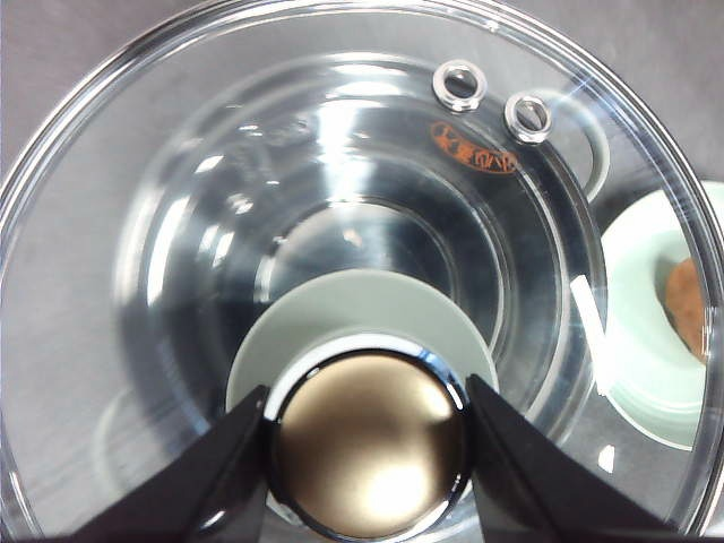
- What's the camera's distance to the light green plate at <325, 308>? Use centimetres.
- Approximately 10.7 centimetres
